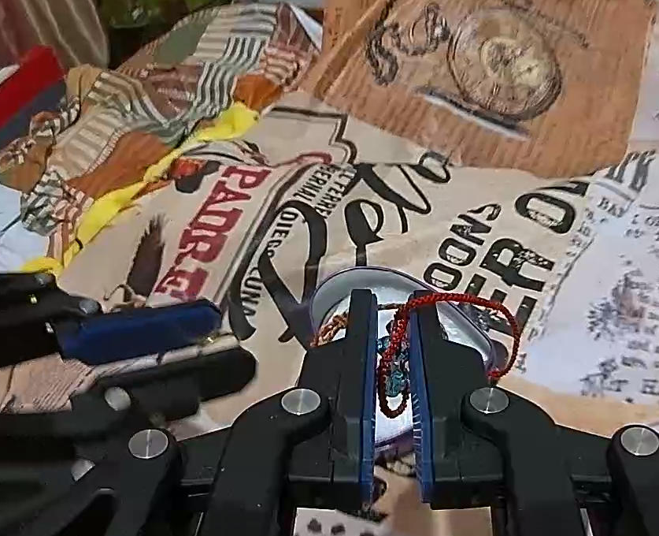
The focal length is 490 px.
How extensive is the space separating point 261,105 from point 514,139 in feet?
1.69

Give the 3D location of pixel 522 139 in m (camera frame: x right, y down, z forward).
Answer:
(0.189, -0.123, 0.440)

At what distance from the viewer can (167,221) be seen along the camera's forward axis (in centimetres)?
34.7

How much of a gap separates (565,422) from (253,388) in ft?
0.55

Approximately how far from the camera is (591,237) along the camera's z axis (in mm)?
281

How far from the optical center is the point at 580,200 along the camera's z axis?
0.29 m

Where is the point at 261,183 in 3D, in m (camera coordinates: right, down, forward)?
(-0.050, -0.061, 0.350)

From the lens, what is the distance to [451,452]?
7.4 cm

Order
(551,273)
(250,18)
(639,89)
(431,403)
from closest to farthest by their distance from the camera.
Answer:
1. (431,403)
2. (551,273)
3. (639,89)
4. (250,18)

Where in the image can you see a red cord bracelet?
(461, 308)

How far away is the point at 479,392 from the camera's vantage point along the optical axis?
0.268 feet

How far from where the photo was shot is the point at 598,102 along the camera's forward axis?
443 mm

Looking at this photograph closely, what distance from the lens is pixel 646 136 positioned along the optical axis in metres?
0.40

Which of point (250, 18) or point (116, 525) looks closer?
point (116, 525)

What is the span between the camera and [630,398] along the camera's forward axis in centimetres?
20.1

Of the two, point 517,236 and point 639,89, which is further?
point 639,89

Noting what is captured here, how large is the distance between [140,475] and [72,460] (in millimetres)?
57

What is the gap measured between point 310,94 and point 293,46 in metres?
0.46
